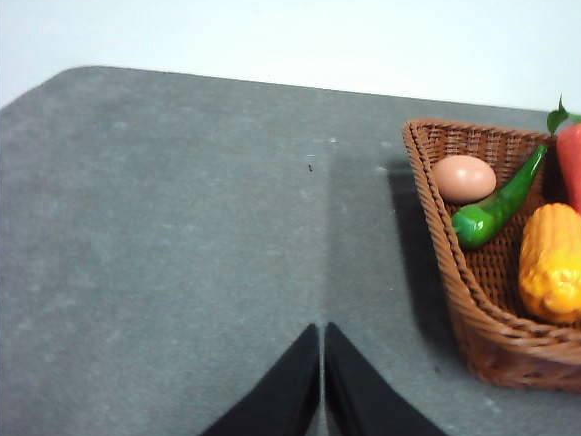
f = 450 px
Query: With respect to the camera, is the green pepper @ x=495, y=209 moved farther or closer when it's brought to the basket @ x=465, y=287?
Result: closer
Query: To place the egg @ x=464, y=179 at the corn @ x=557, y=263, which direction across the image would it travel, left or right?
Result: right
Query: Assuming the gripper does not move, does the basket @ x=465, y=287 need to slide leftward to line up with it? (yes/no)
Result: Yes
Query: Which way should the gripper move sideways to get away from the green pepper @ x=495, y=209, left or right?
Result: left
Query: Is the corn @ x=557, y=263 positioned nearer to the camera than the egg @ x=464, y=179, or farther away from it? Answer with closer or farther.
Result: closer
Query: Which way does the basket @ x=465, y=287 have to go in the picture to reach the egg @ x=464, y=179? Up or down?
Result: up
